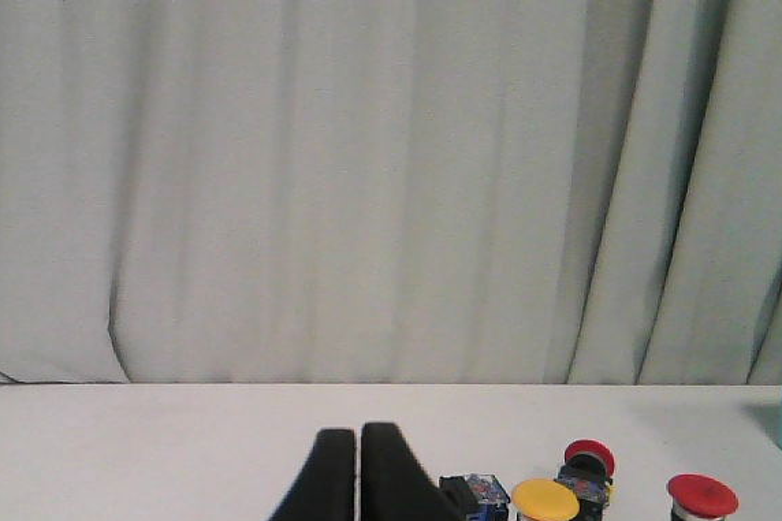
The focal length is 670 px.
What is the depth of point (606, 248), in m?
0.65
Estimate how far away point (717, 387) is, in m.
0.73
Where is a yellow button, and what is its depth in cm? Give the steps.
Pixel: (543, 499)
Edges: (517, 487), (574, 515)
Span in the image = sqrt((574 - 517)^2 + (515 - 487)^2) = 64 px
Actual span ≈ 3.6 cm
Depth = focal length * actual span / span in the image = 670 * 3.6 / 64 = 37.7 cm
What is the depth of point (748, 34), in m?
0.59
